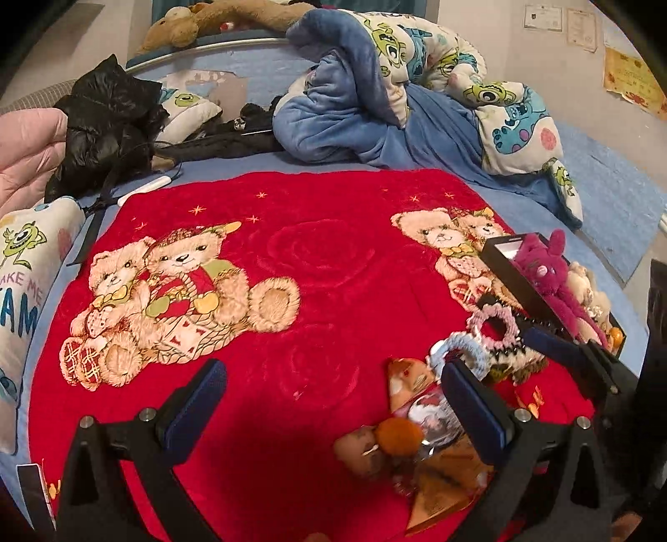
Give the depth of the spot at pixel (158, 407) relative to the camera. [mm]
175 mm.
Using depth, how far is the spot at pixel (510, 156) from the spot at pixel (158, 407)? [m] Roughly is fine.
1.04 m.
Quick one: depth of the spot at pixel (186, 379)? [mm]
206 mm.
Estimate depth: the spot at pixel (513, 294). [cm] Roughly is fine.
33 cm.
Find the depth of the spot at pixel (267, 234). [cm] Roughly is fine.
39 cm.
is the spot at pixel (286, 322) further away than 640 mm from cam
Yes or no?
No.
